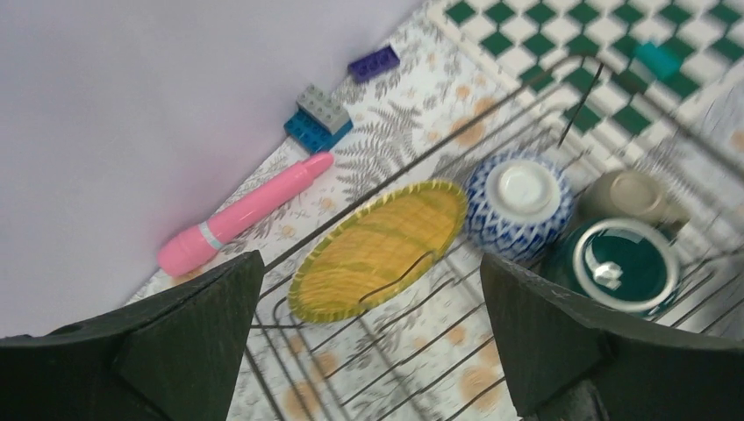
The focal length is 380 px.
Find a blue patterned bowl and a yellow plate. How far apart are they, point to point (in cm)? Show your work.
Blue patterned bowl: at (520, 199), depth ≈ 34.3 cm
Yellow plate: at (386, 245), depth ≈ 34.4 cm
Difference across the image ≈ 12.9 cm
Depth difference = 34.4 - 34.3 = 0.1 cm
Straight-line distance = √(difference across the image² + depth difference²) = √(12.9² + 0.1²) = 12.9 cm
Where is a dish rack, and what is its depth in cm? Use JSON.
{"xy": [296, 342], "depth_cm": 41.2}
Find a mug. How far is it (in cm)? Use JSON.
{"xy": [626, 195], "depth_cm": 33.2}
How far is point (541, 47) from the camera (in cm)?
48.3
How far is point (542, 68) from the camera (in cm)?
47.3
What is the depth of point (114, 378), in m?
0.066
